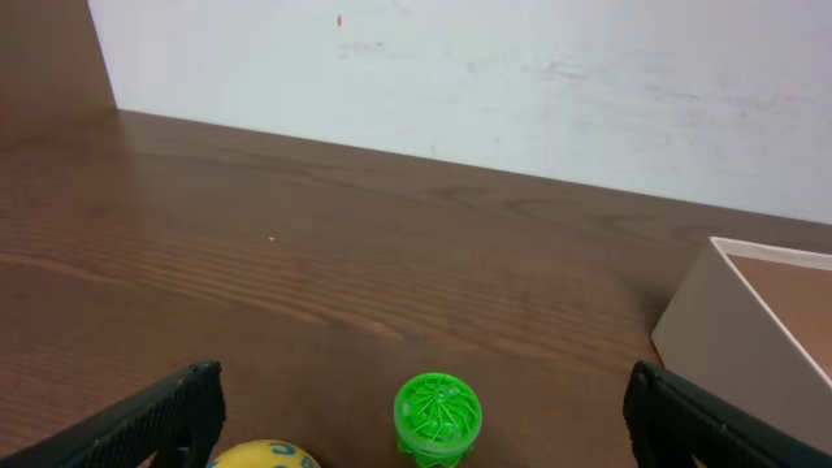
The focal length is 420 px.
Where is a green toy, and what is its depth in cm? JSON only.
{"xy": [437, 410], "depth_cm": 23.9}
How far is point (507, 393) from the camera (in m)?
0.29
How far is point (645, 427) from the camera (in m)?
0.09
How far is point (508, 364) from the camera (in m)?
0.31
